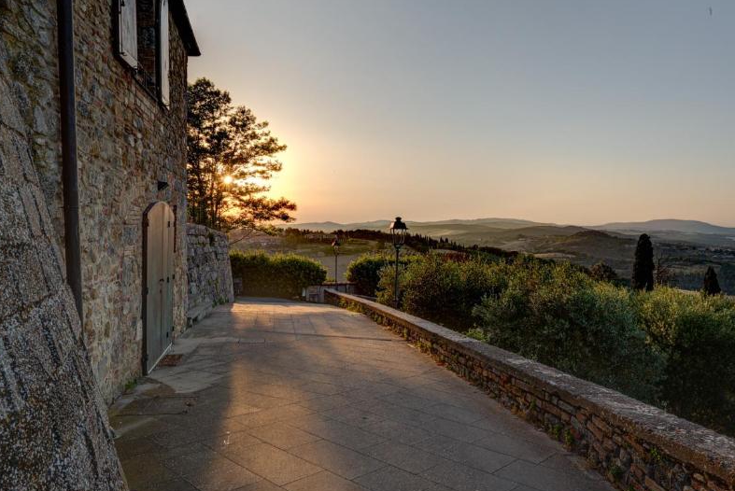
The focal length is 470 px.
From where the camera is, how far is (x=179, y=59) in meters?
7.86

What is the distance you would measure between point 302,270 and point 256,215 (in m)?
6.99

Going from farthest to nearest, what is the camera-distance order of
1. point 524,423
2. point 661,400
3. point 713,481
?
1. point 661,400
2. point 524,423
3. point 713,481

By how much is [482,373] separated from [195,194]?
2106 centimetres

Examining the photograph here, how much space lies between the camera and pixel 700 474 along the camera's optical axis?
2512mm

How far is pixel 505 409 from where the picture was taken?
4.68 m

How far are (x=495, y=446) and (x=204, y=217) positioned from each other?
67.0ft

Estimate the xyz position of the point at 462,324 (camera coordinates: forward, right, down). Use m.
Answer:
(9.90, 2.03, 1.68)

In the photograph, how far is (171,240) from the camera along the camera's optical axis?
683 centimetres

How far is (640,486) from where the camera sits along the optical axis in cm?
294

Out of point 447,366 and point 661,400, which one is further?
point 661,400

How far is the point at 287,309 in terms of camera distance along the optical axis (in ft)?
39.5

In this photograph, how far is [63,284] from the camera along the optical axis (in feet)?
6.01

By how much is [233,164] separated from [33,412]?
939 inches

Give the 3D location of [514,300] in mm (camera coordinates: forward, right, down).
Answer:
(6884, 2174, 812)

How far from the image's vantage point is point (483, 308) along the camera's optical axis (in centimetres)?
741

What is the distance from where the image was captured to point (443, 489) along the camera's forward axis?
9.91ft

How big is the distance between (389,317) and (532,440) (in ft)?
18.2

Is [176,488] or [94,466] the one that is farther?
[176,488]

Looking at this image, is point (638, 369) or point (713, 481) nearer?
point (713, 481)

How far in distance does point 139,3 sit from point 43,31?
287 centimetres

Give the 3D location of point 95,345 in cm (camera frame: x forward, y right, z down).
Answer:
(412, -229, 85)

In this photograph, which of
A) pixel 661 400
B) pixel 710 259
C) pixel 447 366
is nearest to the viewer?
pixel 447 366
